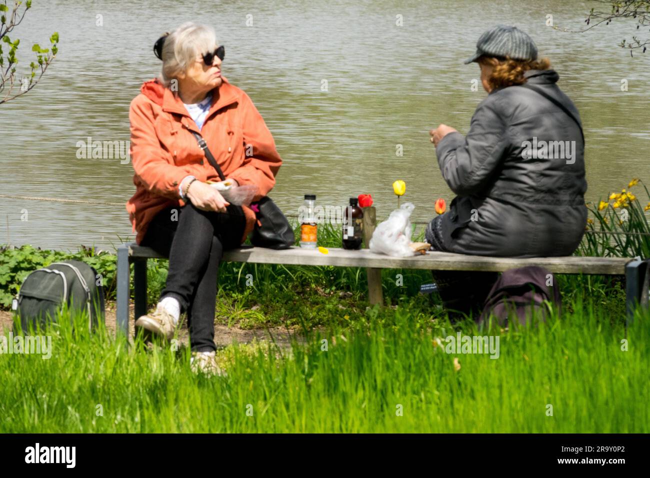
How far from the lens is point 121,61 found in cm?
3941

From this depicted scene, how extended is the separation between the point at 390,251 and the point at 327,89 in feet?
73.4

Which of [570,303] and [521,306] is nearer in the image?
[521,306]

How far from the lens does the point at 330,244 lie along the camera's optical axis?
528 inches

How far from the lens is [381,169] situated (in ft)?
71.3

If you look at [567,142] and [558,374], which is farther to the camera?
[567,142]

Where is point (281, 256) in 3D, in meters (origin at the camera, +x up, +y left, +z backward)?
(-0.09, 0.21, -10.26)

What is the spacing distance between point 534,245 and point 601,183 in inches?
444

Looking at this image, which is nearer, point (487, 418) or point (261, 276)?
point (487, 418)

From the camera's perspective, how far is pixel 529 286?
930 cm

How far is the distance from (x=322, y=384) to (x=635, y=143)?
18120 millimetres

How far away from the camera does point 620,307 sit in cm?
1182

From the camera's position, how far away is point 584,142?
9.84 metres

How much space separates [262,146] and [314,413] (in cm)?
344

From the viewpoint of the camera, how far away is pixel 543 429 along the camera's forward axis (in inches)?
274

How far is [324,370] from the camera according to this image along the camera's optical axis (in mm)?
8102

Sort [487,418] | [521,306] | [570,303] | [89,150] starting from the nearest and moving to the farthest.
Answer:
[487,418] < [521,306] < [570,303] < [89,150]

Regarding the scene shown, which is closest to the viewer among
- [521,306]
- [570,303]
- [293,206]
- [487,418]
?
[487,418]

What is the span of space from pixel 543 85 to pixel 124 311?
231cm

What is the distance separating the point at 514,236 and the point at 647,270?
2.06 ft

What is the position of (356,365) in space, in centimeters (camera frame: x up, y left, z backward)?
(-49, -12, -816)

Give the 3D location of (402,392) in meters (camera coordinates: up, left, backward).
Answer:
(-0.56, -0.28, -7.82)

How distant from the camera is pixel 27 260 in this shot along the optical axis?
13.5 metres
